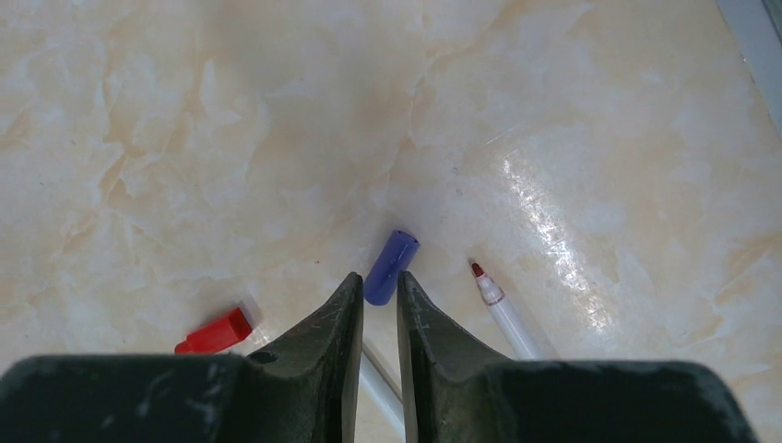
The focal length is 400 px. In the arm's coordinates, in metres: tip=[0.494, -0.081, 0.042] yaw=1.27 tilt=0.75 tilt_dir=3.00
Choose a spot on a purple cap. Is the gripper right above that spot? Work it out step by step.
Purple cap: pixel (391, 266)
Spot straight below the gripper: (385, 270)
Error right in the image ≈ 0.003 m
Error up in the image ≈ 0.002 m
Image right, in the arm's axes = (cos(yaw), sin(yaw)) = (cos(1.27), sin(1.27)) = (0.296, 0.955)
Image up, in the arm's axes = (-sin(yaw), cos(yaw)) = (-0.955, 0.296)
Move = error right · image right + error up · image up = 0.003 · (0.296, 0.955) + 0.002 · (-0.955, 0.296) = (-0.001, 0.003) m
New position = tip + move = (0.494, -0.081) + (-0.001, 0.003) = (0.493, -0.078) m
Distance to move = √((-0.001)² + 0.003²) = 0.003 m
Lined up (within 0.02 m)? 0.003 < 0.02, so yes
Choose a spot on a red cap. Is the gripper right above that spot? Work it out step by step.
Red cap: pixel (214, 332)
Spot straight below the gripper: (385, 270)
Error right in the image ≈ -0.075 m
Error up in the image ≈ -0.031 m
Image right, in the arm's axes = (cos(yaw), sin(yaw)) = (cos(1.27), sin(1.27)) = (0.296, 0.955)
Image up, in the arm's axes = (-sin(yaw), cos(yaw)) = (-0.955, 0.296)
Move = error right · image right + error up · image up = -0.075 · (0.296, 0.955) + (-0.031) · (-0.955, 0.296) = (0.007, -0.081) m
New position = tip + move = (0.494, -0.081) + (0.007, -0.081) = (0.501, -0.162) m
Distance to move = √(0.007² + (-0.081)²) = 0.081 m
Lined up (within 0.02 m)? 0.081 ≥ 0.02, so no
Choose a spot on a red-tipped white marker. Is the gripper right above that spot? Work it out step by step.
Red-tipped white marker: pixel (505, 314)
Spot straight below the gripper: (385, 270)
Error right in the image ≈ 0.048 m
Error up in the image ≈ -0.017 m
Image right, in the arm's axes = (cos(yaw), sin(yaw)) = (cos(1.27), sin(1.27)) = (0.296, 0.955)
Image up, in the arm's axes = (-sin(yaw), cos(yaw)) = (-0.955, 0.296)
Move = error right · image right + error up · image up = 0.048 · (0.296, 0.955) + (-0.017) · (-0.955, 0.296) = (0.030, 0.041) m
New position = tip + move = (0.494, -0.081) + (0.030, 0.041) = (0.524, -0.040) m
Distance to move = √(0.030² + 0.041²) = 0.051 m
Lined up (within 0.02 m)? 0.051 ≥ 0.02, so no
